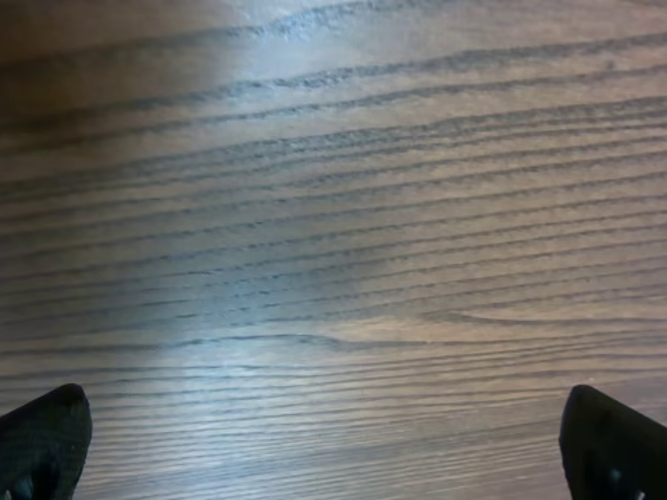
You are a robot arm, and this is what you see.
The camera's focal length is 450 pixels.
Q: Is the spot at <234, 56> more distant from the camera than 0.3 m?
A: No
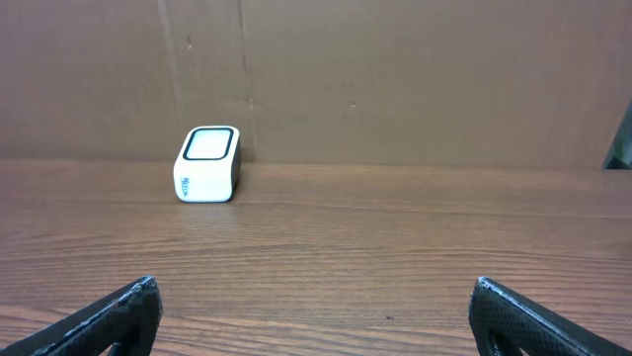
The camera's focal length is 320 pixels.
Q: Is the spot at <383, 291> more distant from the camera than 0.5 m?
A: No
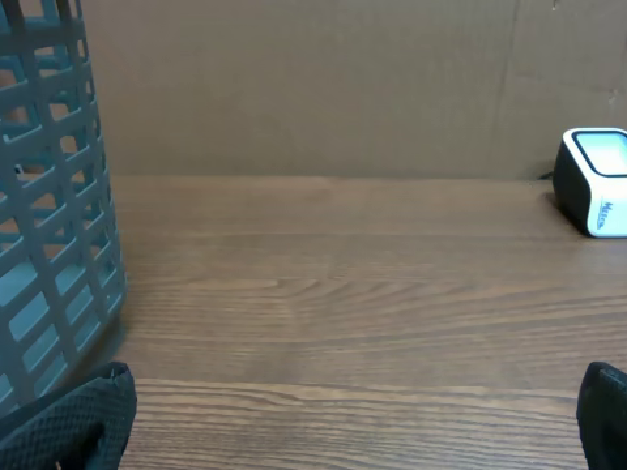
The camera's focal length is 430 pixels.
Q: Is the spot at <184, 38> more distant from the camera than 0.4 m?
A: Yes
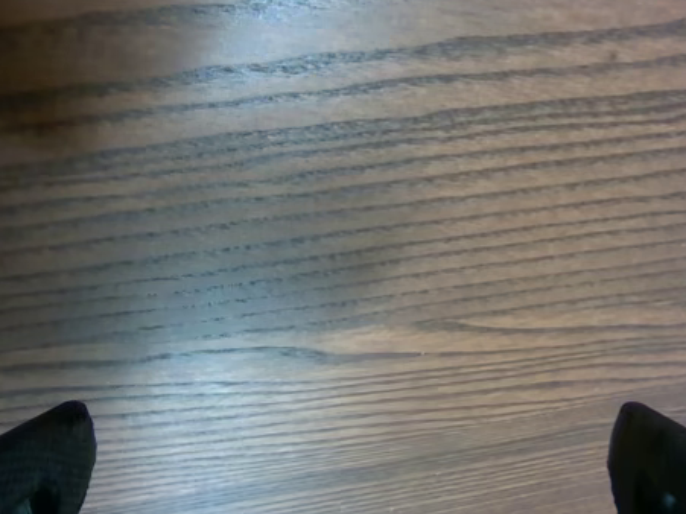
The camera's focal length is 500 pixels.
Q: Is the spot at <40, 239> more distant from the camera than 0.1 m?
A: Yes
